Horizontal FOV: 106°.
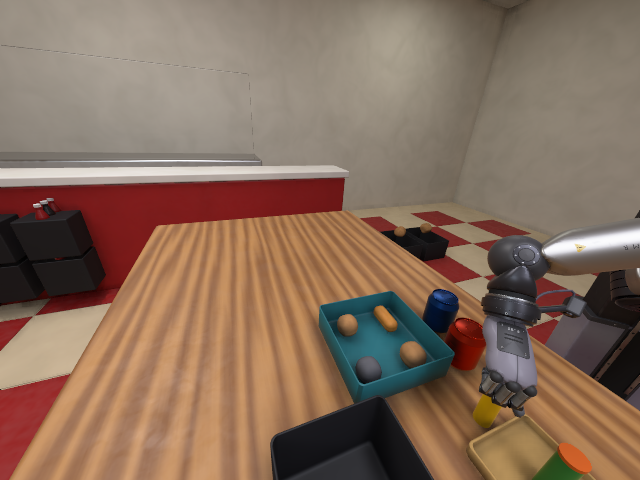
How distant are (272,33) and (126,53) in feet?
4.97

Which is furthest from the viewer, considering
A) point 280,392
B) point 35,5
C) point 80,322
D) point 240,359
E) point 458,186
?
point 458,186

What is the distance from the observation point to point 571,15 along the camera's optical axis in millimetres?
3010

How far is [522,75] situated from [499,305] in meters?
4.93

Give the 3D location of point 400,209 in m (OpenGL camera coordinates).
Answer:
(1.432, 0.543, -4.295)

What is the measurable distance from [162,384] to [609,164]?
4574 millimetres

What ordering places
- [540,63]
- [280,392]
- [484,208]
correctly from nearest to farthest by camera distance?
[280,392] → [540,63] → [484,208]

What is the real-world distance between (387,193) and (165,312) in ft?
13.46

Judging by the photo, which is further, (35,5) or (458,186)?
(458,186)

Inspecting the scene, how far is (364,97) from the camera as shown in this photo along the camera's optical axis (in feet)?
11.22

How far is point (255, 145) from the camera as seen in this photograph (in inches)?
124.97

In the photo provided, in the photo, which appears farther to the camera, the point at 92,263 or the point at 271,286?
the point at 92,263

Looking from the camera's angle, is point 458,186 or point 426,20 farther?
point 458,186

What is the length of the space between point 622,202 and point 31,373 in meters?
5.39

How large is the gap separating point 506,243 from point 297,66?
3.44 metres

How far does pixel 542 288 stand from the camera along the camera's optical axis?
224.1 cm

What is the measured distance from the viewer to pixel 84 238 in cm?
167.0

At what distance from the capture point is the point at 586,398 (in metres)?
0.44

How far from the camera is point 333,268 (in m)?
0.80

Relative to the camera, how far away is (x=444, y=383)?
0.45 m

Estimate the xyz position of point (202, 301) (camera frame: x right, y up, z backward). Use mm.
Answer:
(-306, -160, -628)

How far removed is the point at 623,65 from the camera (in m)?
2.67

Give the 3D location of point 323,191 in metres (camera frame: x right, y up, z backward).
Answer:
(0.033, 0.453, -2.255)
